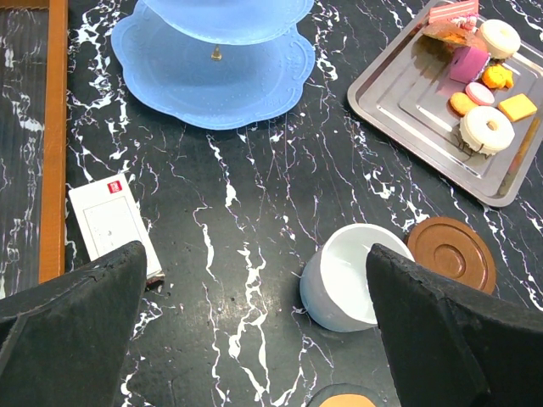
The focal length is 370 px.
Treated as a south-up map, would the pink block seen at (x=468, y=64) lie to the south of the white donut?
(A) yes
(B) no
A
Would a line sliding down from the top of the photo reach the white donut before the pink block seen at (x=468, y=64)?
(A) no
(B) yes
A
